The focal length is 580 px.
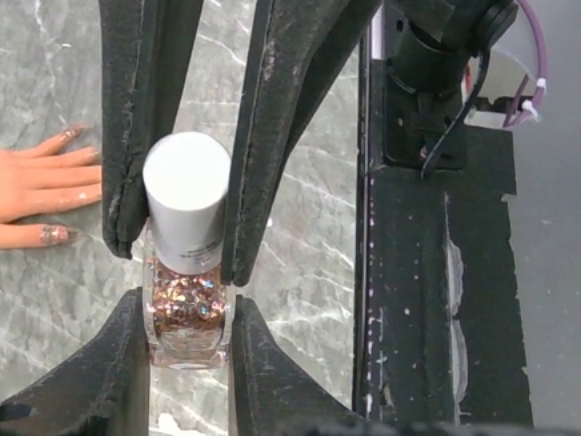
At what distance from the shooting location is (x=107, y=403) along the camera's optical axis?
0.077m

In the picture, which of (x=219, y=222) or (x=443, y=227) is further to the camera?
(x=443, y=227)

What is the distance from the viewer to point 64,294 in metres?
0.423

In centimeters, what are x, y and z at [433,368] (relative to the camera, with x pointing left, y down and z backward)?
(-10.3, 11.0, -42.9)

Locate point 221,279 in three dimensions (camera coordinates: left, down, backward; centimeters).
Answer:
(1.3, 1.1, -10.5)

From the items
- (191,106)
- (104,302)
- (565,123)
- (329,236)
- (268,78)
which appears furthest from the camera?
(565,123)

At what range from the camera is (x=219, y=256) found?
109 millimetres

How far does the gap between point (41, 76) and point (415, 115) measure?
13.37 inches

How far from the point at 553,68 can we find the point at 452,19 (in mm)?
197

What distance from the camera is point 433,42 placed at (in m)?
0.490

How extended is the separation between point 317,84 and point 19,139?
0.434 metres

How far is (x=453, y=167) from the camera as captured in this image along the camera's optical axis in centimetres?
50.7

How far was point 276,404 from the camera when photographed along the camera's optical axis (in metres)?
0.081

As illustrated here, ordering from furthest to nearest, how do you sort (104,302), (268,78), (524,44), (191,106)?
(524,44)
(191,106)
(104,302)
(268,78)

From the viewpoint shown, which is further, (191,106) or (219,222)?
(191,106)

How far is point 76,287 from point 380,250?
241mm

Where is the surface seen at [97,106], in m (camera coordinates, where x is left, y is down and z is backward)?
(0.174, -0.101, -0.507)

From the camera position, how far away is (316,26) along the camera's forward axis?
8.6 cm

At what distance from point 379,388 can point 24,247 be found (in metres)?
0.288

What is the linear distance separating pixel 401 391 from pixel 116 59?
0.379 meters

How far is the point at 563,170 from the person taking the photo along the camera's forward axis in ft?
1.723

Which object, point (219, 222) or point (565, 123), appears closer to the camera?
point (219, 222)

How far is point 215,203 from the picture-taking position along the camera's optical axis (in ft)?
0.313
